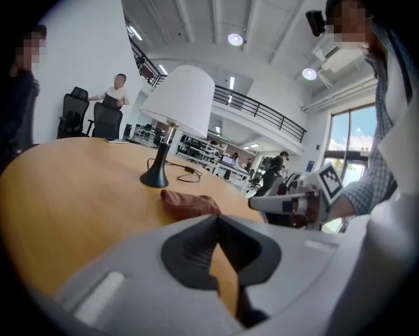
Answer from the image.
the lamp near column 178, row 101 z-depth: 18.7 cm
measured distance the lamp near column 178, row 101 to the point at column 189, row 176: 36.0 cm
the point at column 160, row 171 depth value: 29.2 cm
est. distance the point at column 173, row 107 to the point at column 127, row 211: 23.0 cm
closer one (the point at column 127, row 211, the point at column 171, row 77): the point at column 127, row 211
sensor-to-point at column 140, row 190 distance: 22.2 cm
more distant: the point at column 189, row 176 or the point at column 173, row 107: the point at column 189, row 176
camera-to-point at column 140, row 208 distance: 17.1 cm
